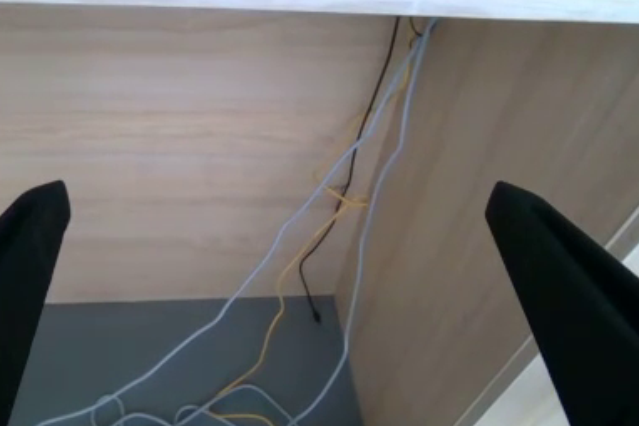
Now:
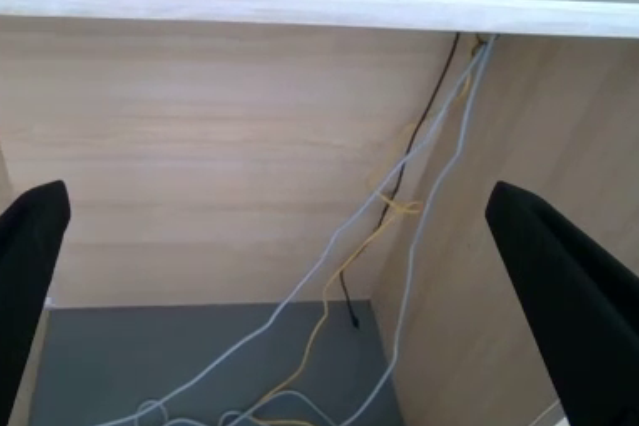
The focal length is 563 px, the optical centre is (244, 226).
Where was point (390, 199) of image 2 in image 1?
[341, 194]
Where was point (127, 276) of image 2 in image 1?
[86, 271]
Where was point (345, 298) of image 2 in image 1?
[305, 293]
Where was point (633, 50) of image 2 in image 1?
[545, 37]
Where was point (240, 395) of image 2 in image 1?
[197, 389]
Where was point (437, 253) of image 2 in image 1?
[387, 245]
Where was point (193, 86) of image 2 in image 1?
[136, 79]
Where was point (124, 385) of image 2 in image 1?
[82, 379]
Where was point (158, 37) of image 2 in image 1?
[96, 30]
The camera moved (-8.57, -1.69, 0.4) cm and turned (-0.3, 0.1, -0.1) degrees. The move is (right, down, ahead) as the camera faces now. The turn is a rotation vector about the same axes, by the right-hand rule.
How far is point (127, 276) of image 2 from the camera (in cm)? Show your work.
In image 1: (86, 271)
Lens distortion: small
Without the rotation = (86, 271) rotated by (0.3, -0.1, 0.1) degrees = (85, 268)
Parallax in x = 85 - 127 = -42 px
Pixels from centre = 85 - 244 = -159 px
Depth = (focal length * move right - pixels from centre * move ahead) / parallax = (563 * (-8.57) - (-159) * 0.4) / (-42) = (-4824.91 - (-63.6)) / (-42) = -4761.31 / (-42) = 113.4 cm
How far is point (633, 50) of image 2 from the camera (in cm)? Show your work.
In image 1: (545, 37)
Lens distortion: small
Without the rotation = (545, 37) rotated by (0.3, -0.1, 0.1) degrees = (545, 34)
Parallax in x = 545 - 633 = -88 px
Pixels from centre = 545 - 244 = 301 px
Depth = (focal length * move right - pixels from centre * move ahead) / parallax = (563 * (-8.57) - 301 * 0.4) / (-88) = (-4824.91 - 120.4) / (-88) = -4945.31 / (-88) = 56.2 cm
